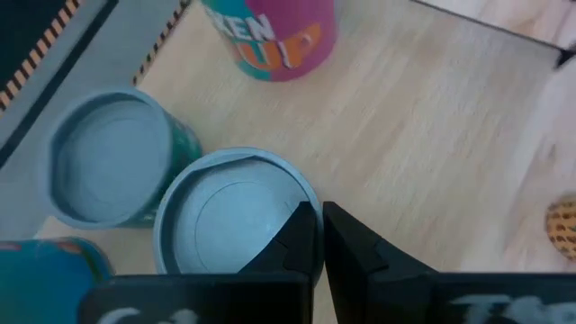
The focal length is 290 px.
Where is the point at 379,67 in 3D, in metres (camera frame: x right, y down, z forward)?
(0.045, -0.050, 0.149)

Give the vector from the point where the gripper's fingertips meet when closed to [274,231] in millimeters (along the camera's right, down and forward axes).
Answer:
(-16, 7, 3)

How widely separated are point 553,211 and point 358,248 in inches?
10.99

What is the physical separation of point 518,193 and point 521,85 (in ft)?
0.55

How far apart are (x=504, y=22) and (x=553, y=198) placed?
0.18 metres

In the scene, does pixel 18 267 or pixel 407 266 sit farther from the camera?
pixel 18 267

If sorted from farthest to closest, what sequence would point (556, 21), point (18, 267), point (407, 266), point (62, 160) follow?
point (556, 21) > point (62, 160) > point (18, 267) > point (407, 266)

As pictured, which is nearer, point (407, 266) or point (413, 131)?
point (407, 266)

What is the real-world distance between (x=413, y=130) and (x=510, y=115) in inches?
1.74

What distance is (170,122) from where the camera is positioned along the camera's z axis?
0.420 ft

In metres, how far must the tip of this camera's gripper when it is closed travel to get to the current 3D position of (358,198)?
0.04

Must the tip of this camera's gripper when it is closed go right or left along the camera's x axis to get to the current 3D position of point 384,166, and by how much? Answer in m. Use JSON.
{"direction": "right", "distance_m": 0.034}

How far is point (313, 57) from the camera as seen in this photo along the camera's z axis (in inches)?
5.64

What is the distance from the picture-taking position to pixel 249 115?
6.06 inches

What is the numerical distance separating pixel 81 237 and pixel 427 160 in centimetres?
18.1

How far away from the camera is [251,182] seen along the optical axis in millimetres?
116

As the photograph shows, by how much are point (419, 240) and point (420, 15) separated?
0.377 ft

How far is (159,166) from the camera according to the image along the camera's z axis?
4.76 inches

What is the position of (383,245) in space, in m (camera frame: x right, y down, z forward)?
(0.023, 0.020, 0.071)

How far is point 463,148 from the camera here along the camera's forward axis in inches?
5.28

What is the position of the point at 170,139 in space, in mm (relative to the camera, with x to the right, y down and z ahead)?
(-51, -11, 124)

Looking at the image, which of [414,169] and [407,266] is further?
[414,169]

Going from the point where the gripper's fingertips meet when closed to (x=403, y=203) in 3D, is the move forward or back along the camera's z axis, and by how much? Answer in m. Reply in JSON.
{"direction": "forward", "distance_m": 0.023}

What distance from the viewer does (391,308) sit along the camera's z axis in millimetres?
49

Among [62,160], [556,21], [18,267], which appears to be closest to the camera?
[18,267]

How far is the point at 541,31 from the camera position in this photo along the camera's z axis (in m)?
0.29

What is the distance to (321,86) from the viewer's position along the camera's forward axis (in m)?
0.15
